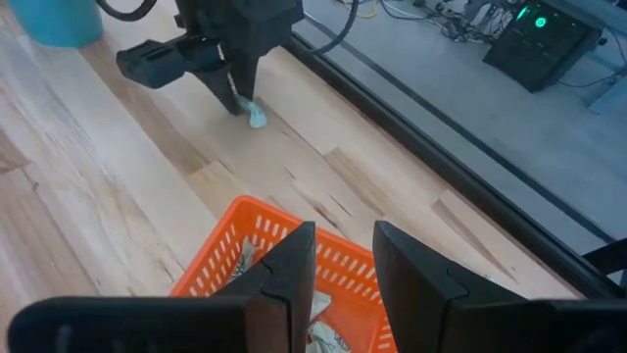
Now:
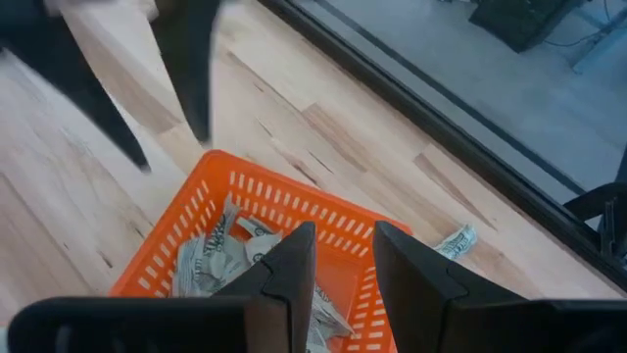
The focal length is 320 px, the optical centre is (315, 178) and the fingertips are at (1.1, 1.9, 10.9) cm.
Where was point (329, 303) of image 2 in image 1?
[348, 351]
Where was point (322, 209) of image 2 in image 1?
[344, 256]
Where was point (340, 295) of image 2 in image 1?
[359, 344]
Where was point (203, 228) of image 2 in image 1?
[227, 270]
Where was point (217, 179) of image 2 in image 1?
[244, 223]
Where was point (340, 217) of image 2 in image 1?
[361, 264]
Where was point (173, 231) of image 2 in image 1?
[202, 273]
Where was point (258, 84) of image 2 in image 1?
[284, 129]
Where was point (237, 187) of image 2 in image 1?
[262, 231]
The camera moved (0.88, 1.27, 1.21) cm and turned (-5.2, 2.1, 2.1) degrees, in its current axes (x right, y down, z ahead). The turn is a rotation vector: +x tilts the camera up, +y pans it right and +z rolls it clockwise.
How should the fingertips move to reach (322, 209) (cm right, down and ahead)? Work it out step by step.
In image 1: (344, 256)
Lens distortion: small
Without the rotation = (344, 256) rotated by (5.2, -2.1, -2.1) degrees = (334, 225)
Shift in y = 225 − 209 = 16 px
Pixels from centre = 225 − 178 = 47 px
Depth = (focal length × move down − pixels from centre × move ahead) ÷ shift = (320 × 1.27 − 47 × 1.21) ÷ 16 = (406.4 − 56.87) ÷ 16 = 349.53 ÷ 16 = 21.8 cm
Right of the camera = (x − centre x) × depth ÷ focal length = (322 − 315) × 21.8 ÷ 320 = 0.5 cm
Down from the camera = (y − centre y) × depth ÷ focal length = (209 − 178) × 21.8 ÷ 320 = 2.1 cm
From the fingertips = (right, down, depth) − fingertips = (0.5, 2.1, 21.8) − (1.1, 1.9, 10.9) = (-0.6, 0.2, 10.9) cm
Would closing now pinch that exact spot? no
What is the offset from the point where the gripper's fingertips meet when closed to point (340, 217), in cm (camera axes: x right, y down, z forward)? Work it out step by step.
In image 1: (361, 264)
Lens distortion: small
Without the rotation = (361, 264) rotated by (5.2, -2.1, -2.1) degrees = (351, 232)
Shift in y = 232 − 217 = 15 px
Pixels from centre = 232 − 178 = 54 px
Depth = (focal length × move down − pixels from centre × move ahead) ÷ shift = (320 × 1.27 − 54 × 1.21) ÷ 15 = (406.4 − 65.34) ÷ 15 = 341.06 ÷ 15 = 22.7 cm
Right of the camera = (x − centre x) × depth ÷ focal length = (340 − 315) × 22.7 ÷ 320 = 1.8 cm
Down from the camera = (y − centre y) × depth ÷ focal length = (217 − 178) × 22.7 ÷ 320 = 2.8 cm
From the fingertips = (right, down, depth) − fingertips = (1.8, 2.8, 22.7) − (1.1, 1.9, 10.9) = (0.7, 0.9, 11.8) cm
Would closing now pinch that exact spot? no
